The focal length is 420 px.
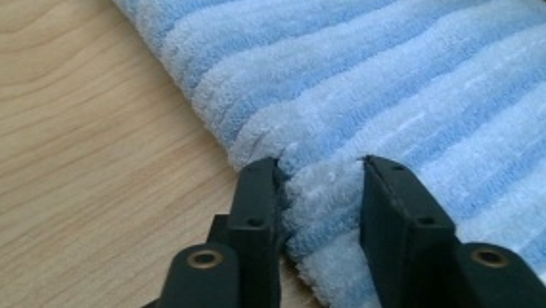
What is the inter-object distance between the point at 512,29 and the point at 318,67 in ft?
0.23

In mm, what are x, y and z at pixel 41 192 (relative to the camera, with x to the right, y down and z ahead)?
(-62, 10, 112)

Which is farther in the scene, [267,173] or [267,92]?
[267,92]

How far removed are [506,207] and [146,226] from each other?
0.298ft

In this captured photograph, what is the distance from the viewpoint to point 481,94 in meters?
0.13

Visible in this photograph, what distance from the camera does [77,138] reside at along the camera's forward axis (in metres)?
0.12

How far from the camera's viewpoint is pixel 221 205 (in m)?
0.11

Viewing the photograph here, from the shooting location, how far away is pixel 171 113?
13.0 centimetres

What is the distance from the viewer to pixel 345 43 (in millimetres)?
134

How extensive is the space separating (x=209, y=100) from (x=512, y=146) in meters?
0.09

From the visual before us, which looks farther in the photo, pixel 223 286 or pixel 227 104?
pixel 227 104

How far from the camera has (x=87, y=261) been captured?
0.10 meters

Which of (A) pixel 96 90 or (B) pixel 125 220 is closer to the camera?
(B) pixel 125 220

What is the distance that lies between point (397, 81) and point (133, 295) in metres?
0.10

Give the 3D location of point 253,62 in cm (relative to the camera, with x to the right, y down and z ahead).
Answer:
(-0.5, -2.6, 12.1)

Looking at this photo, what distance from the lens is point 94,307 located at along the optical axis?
96 millimetres

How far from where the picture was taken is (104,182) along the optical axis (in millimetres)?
115

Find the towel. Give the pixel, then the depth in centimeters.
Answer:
(447, 85), 12.8 centimeters
